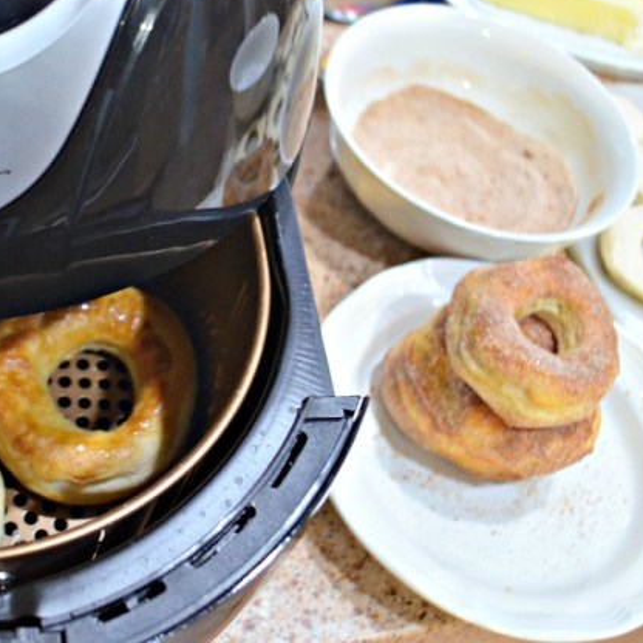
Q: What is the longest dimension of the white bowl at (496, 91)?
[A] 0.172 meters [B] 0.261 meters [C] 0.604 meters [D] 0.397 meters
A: A
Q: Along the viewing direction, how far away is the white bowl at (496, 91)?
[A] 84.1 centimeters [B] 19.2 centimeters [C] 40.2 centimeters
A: A
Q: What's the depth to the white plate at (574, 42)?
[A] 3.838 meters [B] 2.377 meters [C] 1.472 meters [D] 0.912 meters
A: D
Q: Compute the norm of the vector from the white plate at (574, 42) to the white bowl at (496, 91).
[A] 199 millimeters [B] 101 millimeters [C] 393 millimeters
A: B
